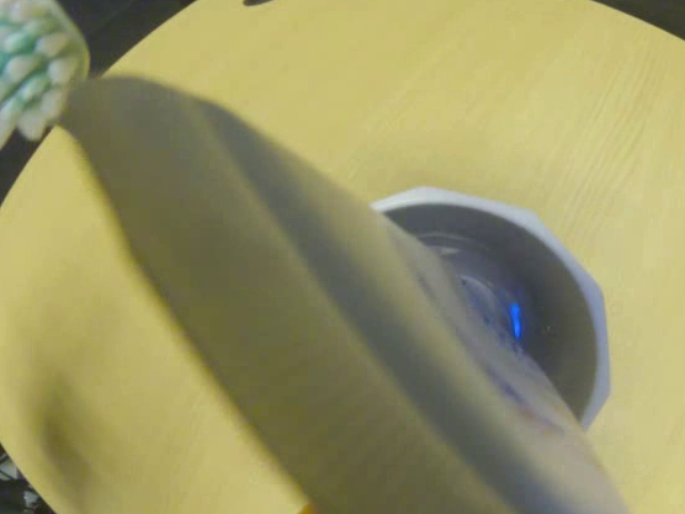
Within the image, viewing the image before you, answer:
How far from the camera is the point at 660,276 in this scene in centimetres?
16.4

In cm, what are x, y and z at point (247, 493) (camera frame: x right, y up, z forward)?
(-6.8, -15.2, 19.2)

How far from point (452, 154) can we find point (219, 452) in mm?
245

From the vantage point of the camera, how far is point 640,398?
0.487 ft

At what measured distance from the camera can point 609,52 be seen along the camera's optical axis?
222 mm

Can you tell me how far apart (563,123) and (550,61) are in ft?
0.240

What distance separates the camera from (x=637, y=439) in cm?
14.1

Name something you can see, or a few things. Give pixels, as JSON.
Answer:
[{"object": "white-rimmed cup", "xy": [563, 289]}, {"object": "toothbrush", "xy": [348, 375]}]

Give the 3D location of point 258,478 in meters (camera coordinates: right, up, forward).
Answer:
(-0.058, -0.140, 0.193)

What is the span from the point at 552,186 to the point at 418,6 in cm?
23.5

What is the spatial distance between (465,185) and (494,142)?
4.0 centimetres

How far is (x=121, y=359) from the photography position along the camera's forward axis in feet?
0.797

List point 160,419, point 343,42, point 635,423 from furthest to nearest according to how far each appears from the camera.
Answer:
point 343,42 → point 160,419 → point 635,423

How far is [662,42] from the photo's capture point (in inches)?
8.45

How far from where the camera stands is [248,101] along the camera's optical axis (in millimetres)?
286

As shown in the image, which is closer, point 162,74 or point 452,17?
point 452,17

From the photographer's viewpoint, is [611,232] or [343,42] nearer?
[611,232]

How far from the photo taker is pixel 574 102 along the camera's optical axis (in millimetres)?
214
